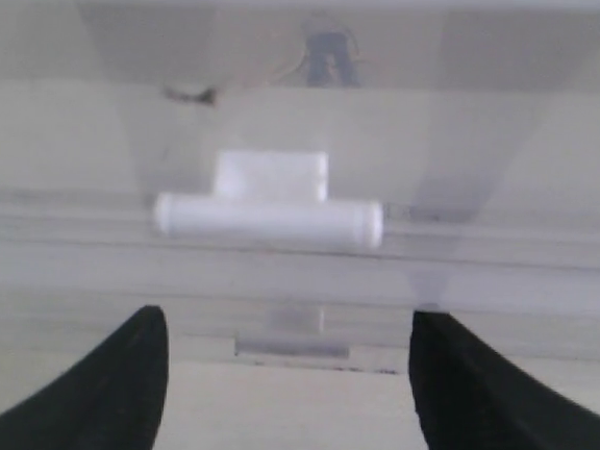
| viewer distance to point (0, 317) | 0.176 metres |
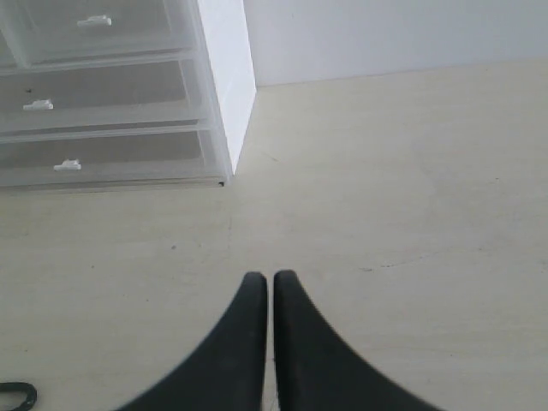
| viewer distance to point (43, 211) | 0.468 metres |
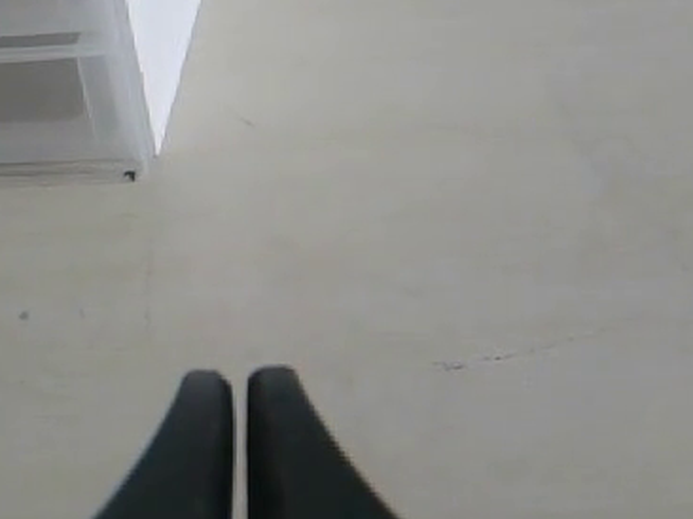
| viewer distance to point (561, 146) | 0.461 metres |
